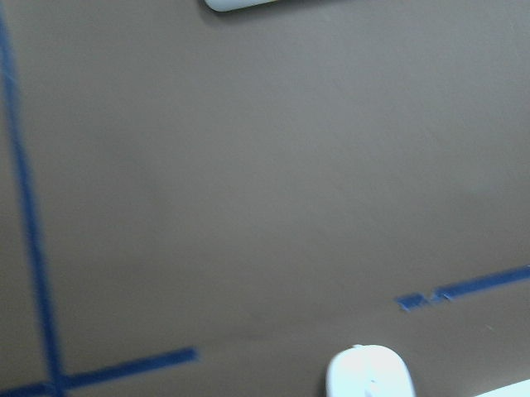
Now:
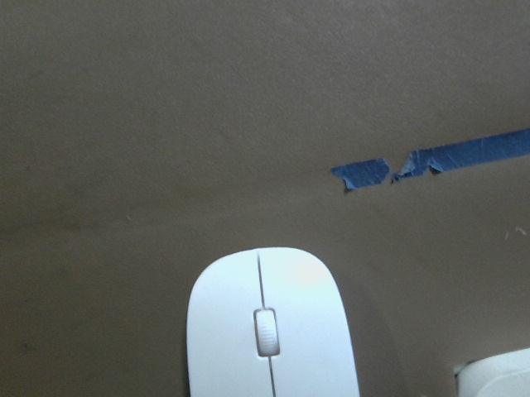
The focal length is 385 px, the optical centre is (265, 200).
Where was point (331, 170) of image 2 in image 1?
[393, 299]
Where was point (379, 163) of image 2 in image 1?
[417, 294]
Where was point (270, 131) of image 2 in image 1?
[361, 279]
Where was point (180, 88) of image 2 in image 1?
[312, 256]
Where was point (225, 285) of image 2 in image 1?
[348, 369]
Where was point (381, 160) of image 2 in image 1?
[418, 292]
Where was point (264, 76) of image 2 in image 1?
[357, 249]
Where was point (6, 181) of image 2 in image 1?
[213, 312]
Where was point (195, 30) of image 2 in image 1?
[320, 224]
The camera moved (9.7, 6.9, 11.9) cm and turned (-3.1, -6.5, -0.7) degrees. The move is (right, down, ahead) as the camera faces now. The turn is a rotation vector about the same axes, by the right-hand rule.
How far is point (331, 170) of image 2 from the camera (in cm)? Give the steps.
Match in image 1: (393, 299)
Lens distortion: small
Corrected for the turn = (393, 299) rotated by (3.1, 6.5, 0.7) degrees = (440, 283)
Disparity in y = 283 - 170 = 113 px
Pixels from centre = 283 - 200 = 83 px
Depth = (focal length × move down - pixels from centre × move ahead) / disparity = (385 × 6.9 - 83 × 11.9) / 113 = (2656.5 - 987.7) / 113 = 1668.8 / 113 = 14.8 cm
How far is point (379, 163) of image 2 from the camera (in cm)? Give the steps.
Match in image 1: (417, 294)
Lens distortion: small
Corrected for the turn = (417, 294) rotated by (3.1, 6.5, 0.7) degrees = (467, 279)
Disparity in y = 279 - 163 = 116 px
Pixels from centre = 279 - 200 = 79 px
Depth = (focal length × move down - pixels from centre × move ahead) / disparity = (385 × 6.9 - 79 × 11.9) / 116 = (2656.5 - 940.1) / 116 = 1716.4 / 116 = 14.8 cm
